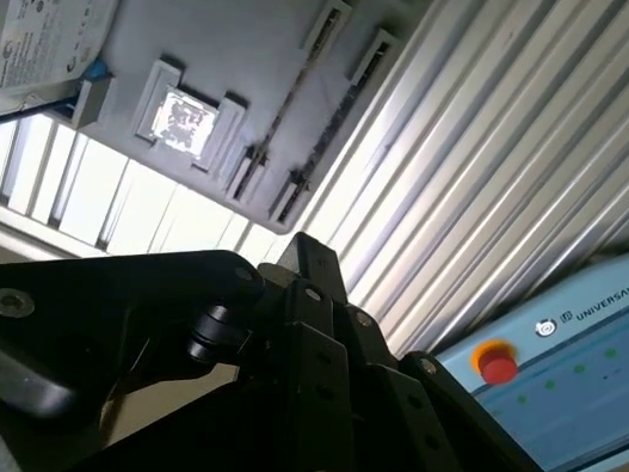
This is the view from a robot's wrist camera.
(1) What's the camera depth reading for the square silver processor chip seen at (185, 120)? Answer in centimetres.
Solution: 31.7
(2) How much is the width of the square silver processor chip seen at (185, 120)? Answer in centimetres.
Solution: 3.7
